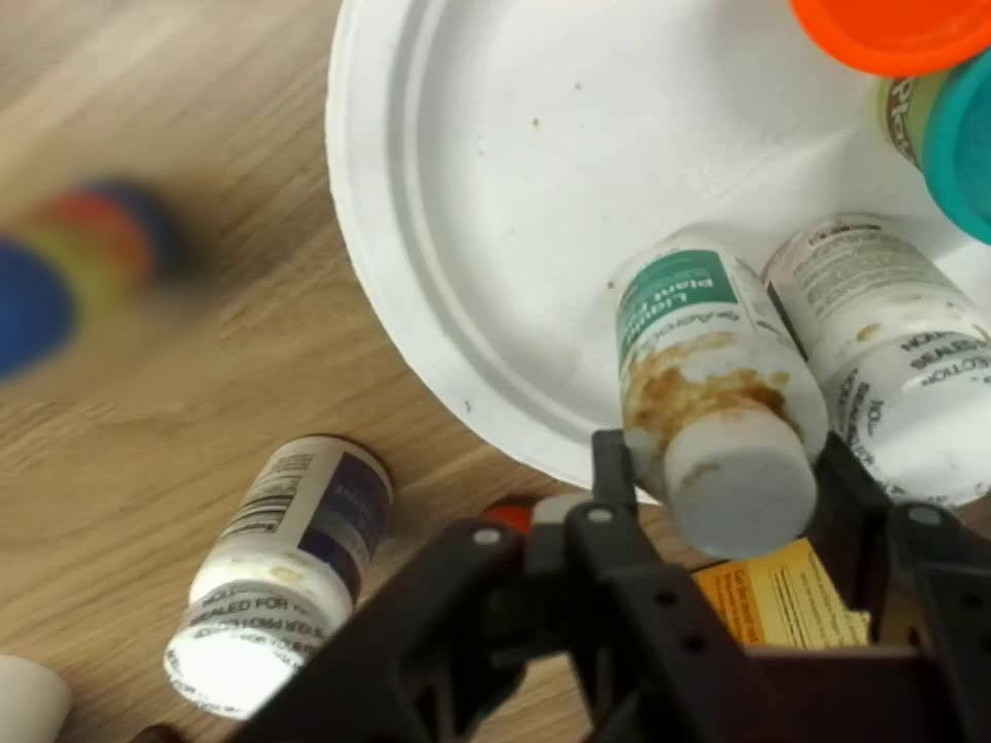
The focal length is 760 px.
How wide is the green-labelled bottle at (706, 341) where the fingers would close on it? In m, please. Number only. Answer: 0.041
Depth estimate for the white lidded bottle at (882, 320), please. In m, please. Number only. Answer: 0.166
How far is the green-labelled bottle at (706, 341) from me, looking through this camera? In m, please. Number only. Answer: 0.158
